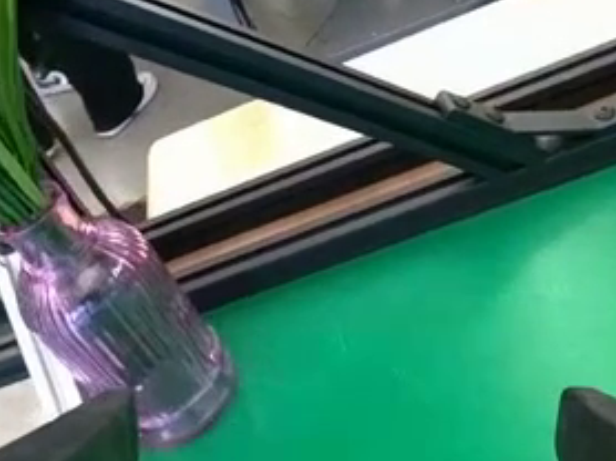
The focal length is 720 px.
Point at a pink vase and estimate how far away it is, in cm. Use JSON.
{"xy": [118, 329], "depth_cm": 29.8}
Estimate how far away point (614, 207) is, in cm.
33.9
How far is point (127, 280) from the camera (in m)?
0.297
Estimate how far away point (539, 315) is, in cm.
31.5
